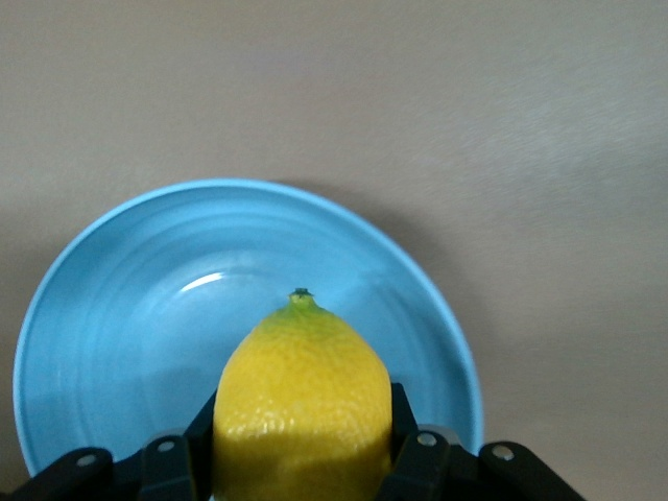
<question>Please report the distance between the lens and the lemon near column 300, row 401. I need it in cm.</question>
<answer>11.0</answer>
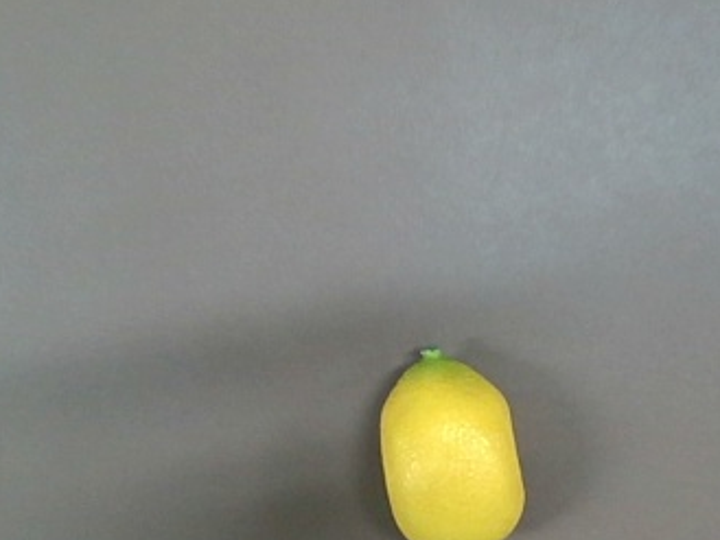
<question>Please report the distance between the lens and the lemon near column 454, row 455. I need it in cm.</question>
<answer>33.5</answer>
